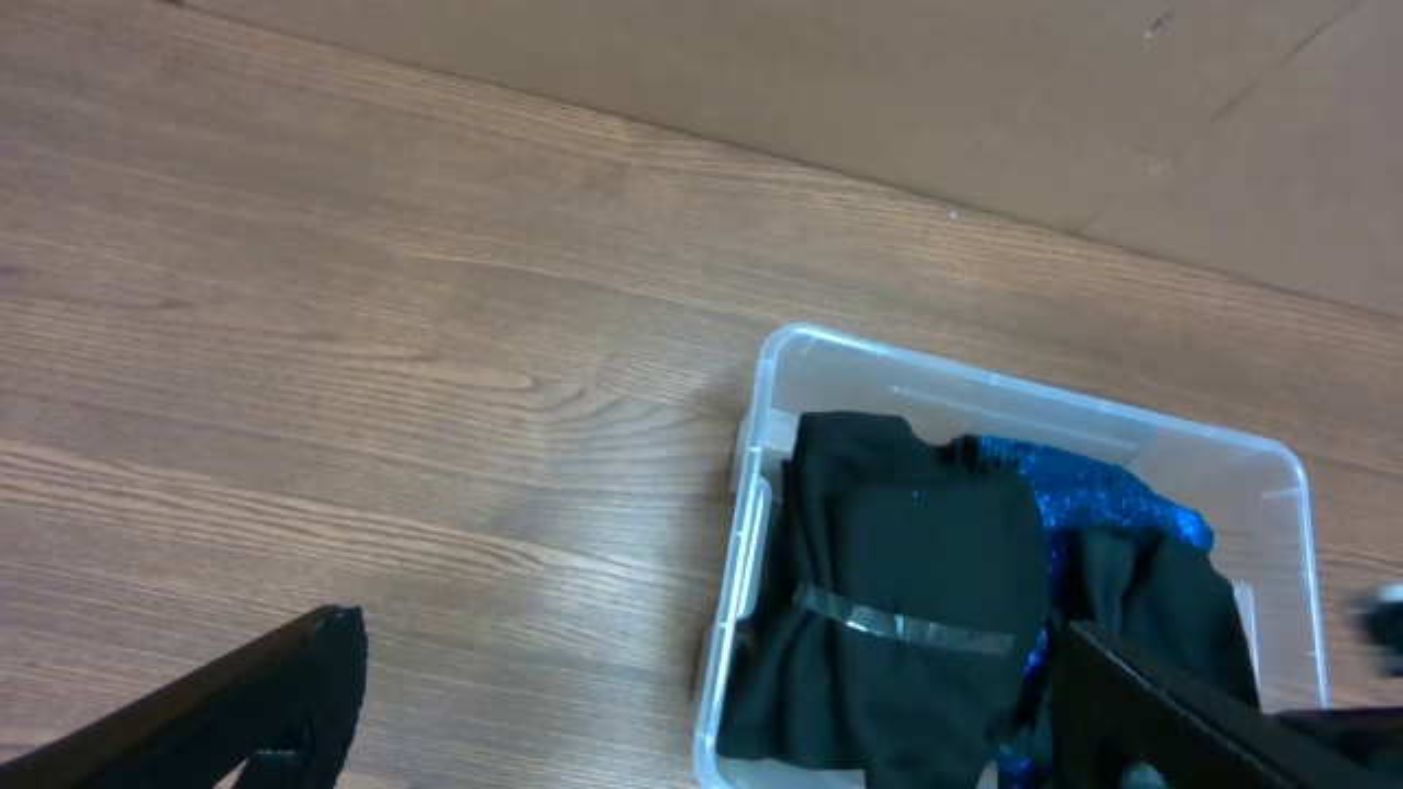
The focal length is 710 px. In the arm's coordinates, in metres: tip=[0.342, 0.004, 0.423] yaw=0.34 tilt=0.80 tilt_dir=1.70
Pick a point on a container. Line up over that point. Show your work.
Container: pixel (755, 448)
Where the gripper would land: (578, 635)
Error right in the image ≈ 0.093 m
Error up in the image ≈ 0.108 m
Image right, in the arm's axes = (cos(yaw), sin(yaw)) = (cos(0.34), sin(0.34)) = (0.943, 0.333)
Image up, in the arm's axes = (-sin(yaw), cos(yaw)) = (-0.333, 0.943)
Move = error right × image right + error up × image up = 0.093 × (0.943, 0.333) + 0.108 × (-0.333, 0.943) = (0.052, 0.133) m
New position = tip + move = (0.342, 0.004) + (0.052, 0.133) = (0.394, 0.137) m
Distance to move = √(0.052² + 0.133²) = 0.143 m
Lined up before moving (within 0.02 m)? 0.143 ≥ 0.02, so no
